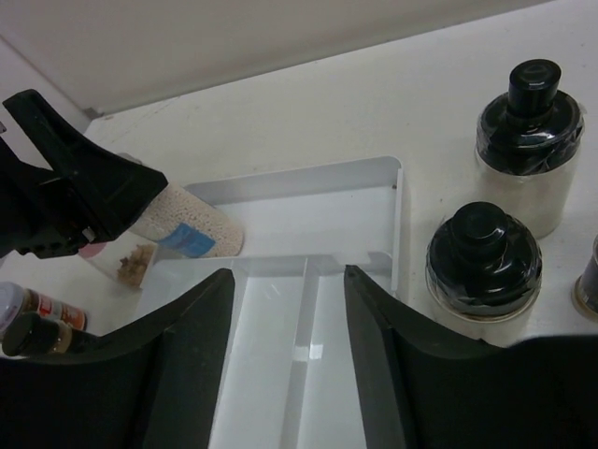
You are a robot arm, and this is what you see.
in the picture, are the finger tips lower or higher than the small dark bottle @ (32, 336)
Higher
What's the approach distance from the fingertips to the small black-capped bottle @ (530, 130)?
10.4 cm
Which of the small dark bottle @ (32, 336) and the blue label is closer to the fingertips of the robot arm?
The blue label
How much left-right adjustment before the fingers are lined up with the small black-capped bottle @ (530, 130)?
14.4 cm to the right
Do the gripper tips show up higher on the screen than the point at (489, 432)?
Yes
